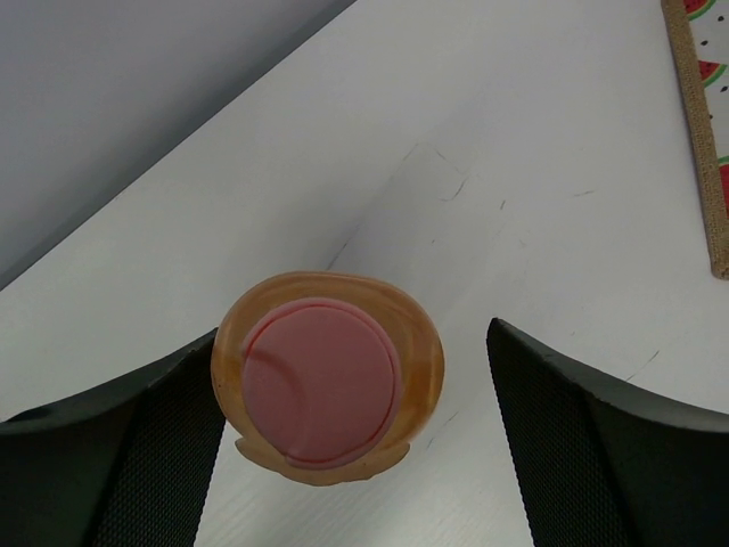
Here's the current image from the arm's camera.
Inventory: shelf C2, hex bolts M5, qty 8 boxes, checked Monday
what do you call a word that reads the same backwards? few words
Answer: A palindrome
Let me know the depth of the peach bottle at pixel (326, 388). Give it in cm. Roughly is fine.
Answer: 8
Estimate the camera's range to the spot at (526, 68). Give it in cm. Roughly is fine.
Answer: 31
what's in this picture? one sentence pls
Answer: A rounded peach-coloured object with a pink circular top sits on a pale surface near two dark gripper fingers, with part of a watermelon-patterned item at the right edge.
In the actual world, the peach bottle at pixel (326, 388) is how far from the spot at (96, 199), in cm? Roughly is fine.
Answer: 29
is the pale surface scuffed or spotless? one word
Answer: Scuffed
What's nearer the camera in this picture, the spot at (158, 466) or the spot at (261, 156)?
Answer: spot at (158, 466)
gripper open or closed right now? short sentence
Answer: The gripper is open.
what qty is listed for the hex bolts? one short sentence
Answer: The listed quantity is 8 boxes.
